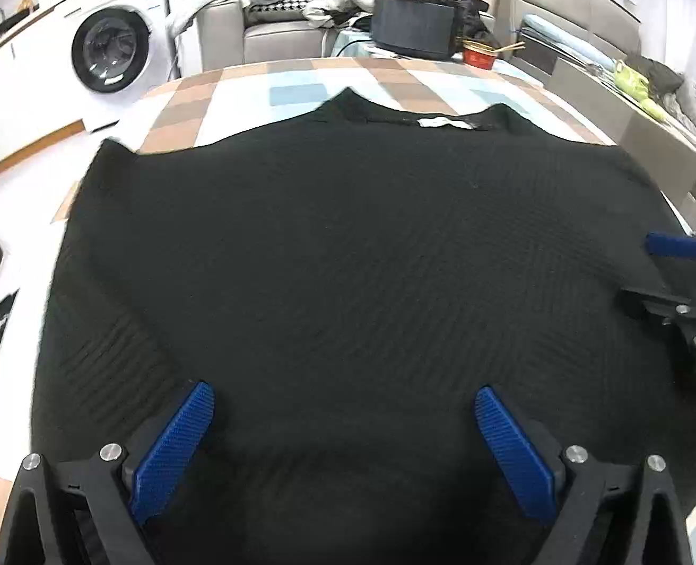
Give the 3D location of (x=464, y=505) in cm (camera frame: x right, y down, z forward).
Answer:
(4.3, 8.1, 9.2)

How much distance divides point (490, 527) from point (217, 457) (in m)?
0.105

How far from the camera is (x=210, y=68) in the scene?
122.6 centimetres

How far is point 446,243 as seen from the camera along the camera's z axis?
0.172 metres

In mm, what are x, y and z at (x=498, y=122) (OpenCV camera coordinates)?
(164, -176, 297)

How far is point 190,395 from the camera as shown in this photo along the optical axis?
9.5 centimetres

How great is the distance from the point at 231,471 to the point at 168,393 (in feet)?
0.134

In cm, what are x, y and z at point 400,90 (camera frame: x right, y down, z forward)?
(6.6, -23.8, 35.1)

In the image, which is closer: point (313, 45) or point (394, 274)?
point (394, 274)

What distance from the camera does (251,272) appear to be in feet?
0.503

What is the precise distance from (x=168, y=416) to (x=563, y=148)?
1.279 feet

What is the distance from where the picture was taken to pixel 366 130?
0.253 metres

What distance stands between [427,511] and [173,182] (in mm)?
239

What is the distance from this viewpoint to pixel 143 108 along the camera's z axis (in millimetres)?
327

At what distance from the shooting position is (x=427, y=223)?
18.1 centimetres

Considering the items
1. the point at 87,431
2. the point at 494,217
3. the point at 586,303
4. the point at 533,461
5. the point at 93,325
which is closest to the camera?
the point at 533,461

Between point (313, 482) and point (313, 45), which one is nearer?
point (313, 482)

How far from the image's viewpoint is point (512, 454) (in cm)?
7.7

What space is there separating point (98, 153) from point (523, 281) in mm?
303

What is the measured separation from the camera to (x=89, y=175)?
171 mm

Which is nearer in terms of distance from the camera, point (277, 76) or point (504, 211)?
point (504, 211)

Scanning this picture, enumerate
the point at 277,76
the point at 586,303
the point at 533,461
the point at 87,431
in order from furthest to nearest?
the point at 277,76 > the point at 586,303 > the point at 87,431 > the point at 533,461

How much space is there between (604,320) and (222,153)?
0.282m
